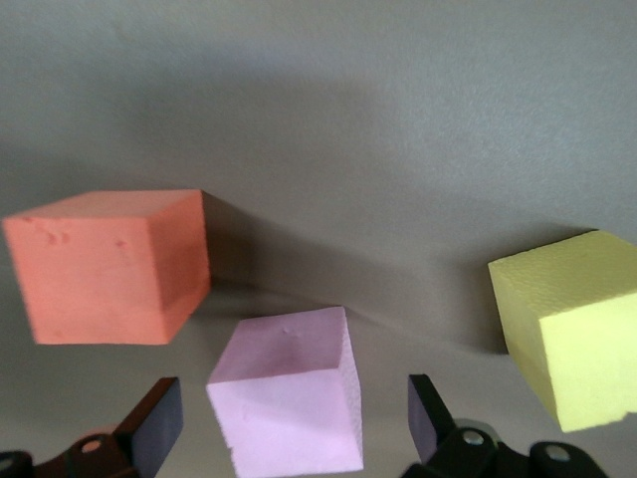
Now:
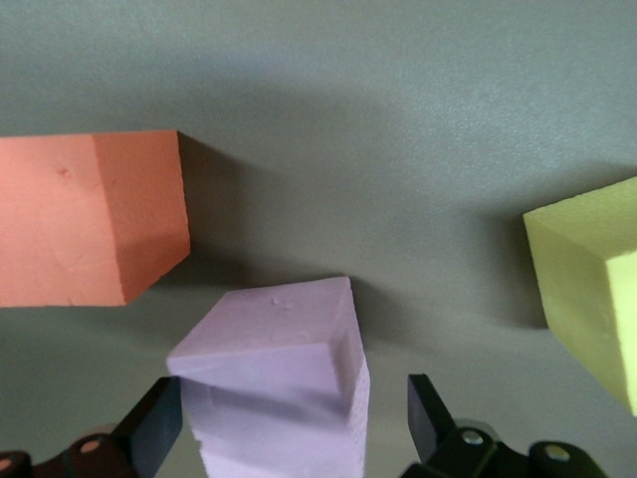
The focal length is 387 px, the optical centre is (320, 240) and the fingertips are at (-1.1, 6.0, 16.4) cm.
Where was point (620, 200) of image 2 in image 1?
[561, 259]
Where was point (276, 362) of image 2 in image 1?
[296, 384]
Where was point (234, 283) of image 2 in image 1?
[245, 311]
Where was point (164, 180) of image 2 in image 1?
[192, 234]
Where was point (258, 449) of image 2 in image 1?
[280, 452]
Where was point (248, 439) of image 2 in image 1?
[272, 445]
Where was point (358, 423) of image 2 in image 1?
[357, 426]
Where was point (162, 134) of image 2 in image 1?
[190, 196]
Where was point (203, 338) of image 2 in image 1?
[233, 365]
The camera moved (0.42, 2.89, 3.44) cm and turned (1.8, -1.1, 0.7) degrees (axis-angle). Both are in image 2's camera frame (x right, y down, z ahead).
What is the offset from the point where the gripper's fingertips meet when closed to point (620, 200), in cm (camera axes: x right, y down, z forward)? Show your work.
Match in image 1: (561, 259)
Lens distortion: small
Corrected for the turn = (561, 259) rotated by (-1.8, 1.1, -0.7) degrees = (572, 268)
Shift in y = 268 - 200 = 68 px
Pixels from centre = 268 - 240 = 28 px
Depth = (focal length × move down - pixels from centre × move ahead) / shift = (387 × 2.89 - 28 × 3.44) / 68 = (1118.43 - 96.32) / 68 = 1022.11 / 68 = 15.0 cm
Right of the camera ≈ 11.8 cm
Down from the camera ≈ -1.6 cm
From the fingertips = (right, down, depth) - fingertips = (11.8, -1.6, 15.0) - (-1.1, 6.0, 16.4) = (12.9, -7.6, -1.4) cm
Between the fingers? no
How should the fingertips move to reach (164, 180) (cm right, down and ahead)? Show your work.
Match in image 1: (192, 234)
Lens distortion: small
Corrected for the turn = (192, 234) rotated by (-1.8, 1.1, -0.7) degrees = (200, 248)
Shift in y = 248 - 180 = 68 px
Pixels from centre = 248 - 240 = 8 px
Depth = (focal length × move down - pixels from centre × move ahead) / shift = (387 × 2.89 - 8 × 3.44) / 68 = (1118.43 - 27.52) / 68 = 1090.91 / 68 = 16.0 cm
Right of the camera = (x - centre x) × depth / focal length = (164 - 320) × 16.0 / 387 = -6.4 cm
Down from the camera = (y - centre y) × depth / focal length = (180 - 240) × 16.0 / 387 = -2.5 cm
From the fingertips = (right, down, depth) - fingertips = (-6.4, -2.5, 16.0) - (-1.1, 6.0, 16.4) = (-5.3, -8.5, -0.4) cm
Between the fingers? no
